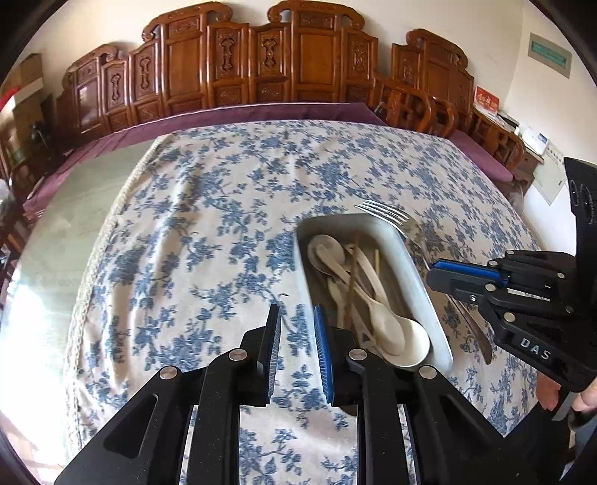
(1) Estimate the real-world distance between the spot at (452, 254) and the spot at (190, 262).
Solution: around 389 millimetres
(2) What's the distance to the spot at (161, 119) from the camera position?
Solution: around 913 millimetres
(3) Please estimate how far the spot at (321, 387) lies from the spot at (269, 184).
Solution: around 317 millimetres
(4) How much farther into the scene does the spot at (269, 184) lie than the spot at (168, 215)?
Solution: around 61 millimetres
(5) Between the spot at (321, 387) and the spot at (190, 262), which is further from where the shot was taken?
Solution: the spot at (190, 262)
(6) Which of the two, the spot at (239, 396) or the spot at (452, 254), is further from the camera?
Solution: the spot at (452, 254)
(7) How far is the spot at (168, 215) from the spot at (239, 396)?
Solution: around 331 millimetres
